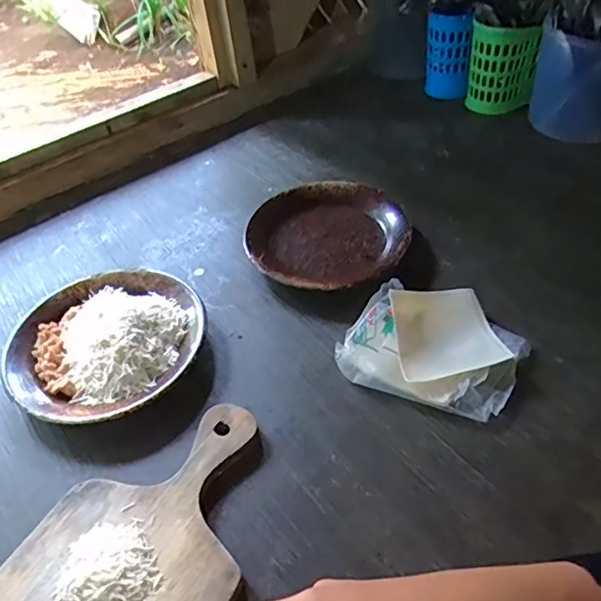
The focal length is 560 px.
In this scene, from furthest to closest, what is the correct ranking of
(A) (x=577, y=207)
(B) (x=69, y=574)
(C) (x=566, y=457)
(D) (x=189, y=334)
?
(A) (x=577, y=207)
(D) (x=189, y=334)
(C) (x=566, y=457)
(B) (x=69, y=574)

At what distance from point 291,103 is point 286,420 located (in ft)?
1.80

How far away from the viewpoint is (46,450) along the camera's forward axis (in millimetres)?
486

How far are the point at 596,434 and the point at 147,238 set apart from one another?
1.724 feet

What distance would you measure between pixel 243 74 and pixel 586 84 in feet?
1.58

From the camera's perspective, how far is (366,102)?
2.780ft

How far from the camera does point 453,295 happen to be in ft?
1.83

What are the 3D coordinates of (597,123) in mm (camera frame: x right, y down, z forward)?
(409, -244, 769)

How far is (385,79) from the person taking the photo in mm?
949

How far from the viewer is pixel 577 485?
0.43 meters

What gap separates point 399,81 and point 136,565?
81.5 centimetres

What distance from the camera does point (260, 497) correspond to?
1.450 ft

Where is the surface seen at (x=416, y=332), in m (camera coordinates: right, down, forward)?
(0.110, 0.030, 0.527)

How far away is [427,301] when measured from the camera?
54.9cm

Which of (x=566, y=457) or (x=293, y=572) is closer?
(x=293, y=572)

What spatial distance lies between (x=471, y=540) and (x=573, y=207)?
1.385ft

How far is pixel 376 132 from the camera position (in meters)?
0.80

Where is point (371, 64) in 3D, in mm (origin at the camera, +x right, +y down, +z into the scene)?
(121, -403, 953)

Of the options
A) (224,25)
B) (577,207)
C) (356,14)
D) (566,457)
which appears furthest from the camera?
(356,14)

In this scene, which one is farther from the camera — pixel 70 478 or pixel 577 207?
pixel 577 207

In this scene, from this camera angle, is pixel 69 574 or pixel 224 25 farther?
pixel 224 25

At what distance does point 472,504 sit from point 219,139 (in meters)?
0.64

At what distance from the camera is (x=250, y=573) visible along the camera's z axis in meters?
0.40
